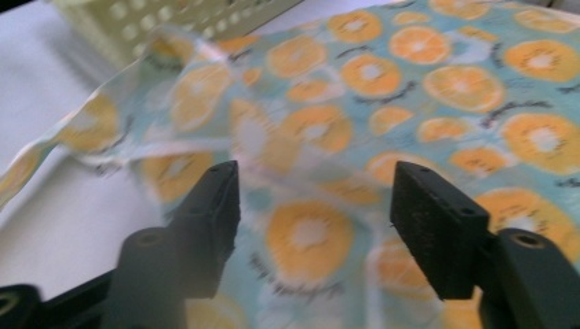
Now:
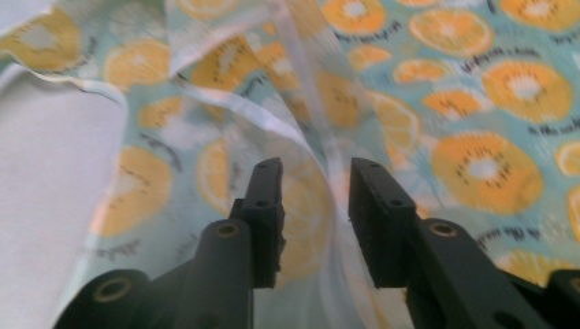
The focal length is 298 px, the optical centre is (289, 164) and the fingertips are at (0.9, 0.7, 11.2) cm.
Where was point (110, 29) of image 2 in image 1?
[145, 107]
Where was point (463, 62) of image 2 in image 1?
[480, 118]
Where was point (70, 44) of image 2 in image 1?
[108, 123]
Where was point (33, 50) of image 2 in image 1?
[77, 132]
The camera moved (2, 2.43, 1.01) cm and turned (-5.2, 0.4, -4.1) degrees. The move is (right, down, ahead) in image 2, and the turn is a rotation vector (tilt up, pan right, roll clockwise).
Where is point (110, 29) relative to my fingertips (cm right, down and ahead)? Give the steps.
In image 1: (145, 107)
Lens distortion: small
With the camera's turn undone = (145, 107) rotated by (5.2, -0.4, 4.1) degrees = (145, 68)
Disparity in y = 68 - 29 = 39 px
Pixels from centre = 68 - 164 = -96 px
Depth = (focal length · move down - pixels from centre · move ahead) / disparity = (298 · 2.43 - (-96) · 1.01) / 39 = (724.14 - (-96.96)) / 39 = 821.1 / 39 = 21.1 cm
Right of the camera = (x - centre x) · depth / focal length = (110 - 289) · 21.1 / 298 = -12.7 cm
Down from the camera = (y - centre y) · depth / focal length = (29 - 164) · 21.1 / 298 = -9.6 cm
From the fingertips = (right, down, depth) - fingertips = (-12.7, -9.6, 21.1) - (0.9, 0.7, 11.2) = (-13.6, -10.3, 9.9) cm
Would closing now pinch that exact spot? no
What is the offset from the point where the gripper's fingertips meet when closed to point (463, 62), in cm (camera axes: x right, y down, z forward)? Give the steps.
In image 1: (480, 118)
Lens distortion: small
With the camera's turn undone = (480, 118) rotated by (5.2, -0.4, 4.1) degrees = (484, 104)
Disparity in y = 104 - 62 = 42 px
Pixels from centre = 104 - 164 = -60 px
Depth = (focal length · move down - pixels from centre · move ahead) / disparity = (298 · 2.43 - (-60) · 1.01) / 42 = (724.14 - (-60.6)) / 42 = 784.74 / 42 = 18.7 cm
Right of the camera = (x - centre x) · depth / focal length = (463 - 289) · 18.7 / 298 = 10.9 cm
Down from the camera = (y - centre y) · depth / focal length = (62 - 164) · 18.7 / 298 = -6.4 cm
From the fingertips = (right, down, depth) - fingertips = (10.9, -6.4, 18.7) - (0.9, 0.7, 11.2) = (10.0, -7.1, 7.5) cm
Would closing now pinch that exact spot? no
